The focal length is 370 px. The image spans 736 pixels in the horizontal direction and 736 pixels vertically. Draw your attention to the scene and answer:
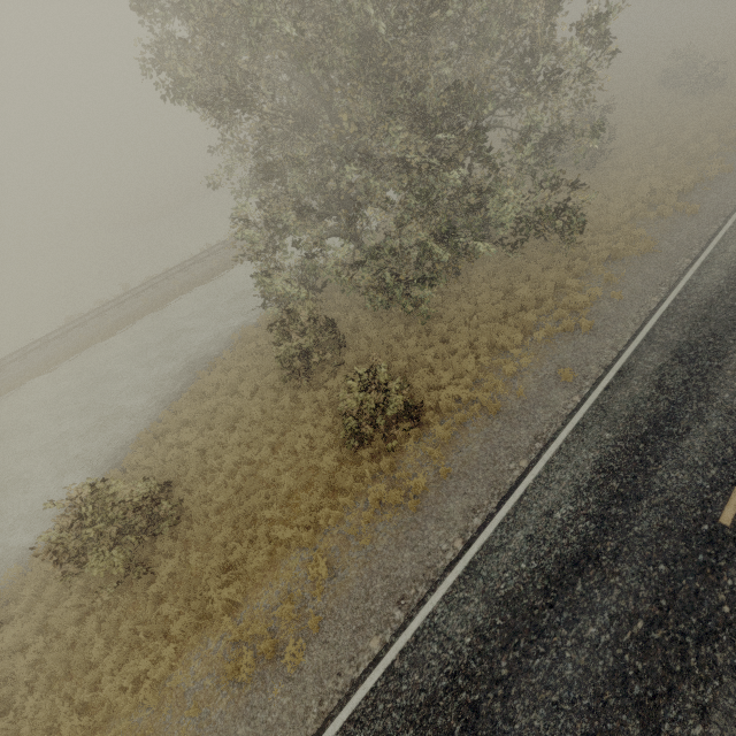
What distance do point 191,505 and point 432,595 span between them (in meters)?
8.24

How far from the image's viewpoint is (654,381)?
10984mm

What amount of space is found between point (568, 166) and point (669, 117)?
9.78 metres

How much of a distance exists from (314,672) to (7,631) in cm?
981

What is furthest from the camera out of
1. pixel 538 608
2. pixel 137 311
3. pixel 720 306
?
pixel 137 311

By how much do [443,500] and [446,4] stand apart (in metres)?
12.8

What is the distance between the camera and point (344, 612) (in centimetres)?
896

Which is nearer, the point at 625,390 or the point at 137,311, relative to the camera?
the point at 625,390

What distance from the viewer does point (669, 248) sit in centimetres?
1571

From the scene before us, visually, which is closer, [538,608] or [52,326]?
[538,608]

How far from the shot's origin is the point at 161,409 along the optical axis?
17.9m

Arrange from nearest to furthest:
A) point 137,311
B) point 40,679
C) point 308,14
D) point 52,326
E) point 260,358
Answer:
point 40,679
point 308,14
point 260,358
point 137,311
point 52,326

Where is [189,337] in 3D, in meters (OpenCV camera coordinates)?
(-11.18, -1.90, 23.00)

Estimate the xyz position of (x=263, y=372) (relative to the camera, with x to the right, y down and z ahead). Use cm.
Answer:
(-488, 19, 1725)

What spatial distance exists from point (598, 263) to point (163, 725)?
2114 centimetres

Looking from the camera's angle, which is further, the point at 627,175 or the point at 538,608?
the point at 627,175

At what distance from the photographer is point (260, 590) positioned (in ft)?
32.8

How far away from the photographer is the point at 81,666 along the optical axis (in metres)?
9.64
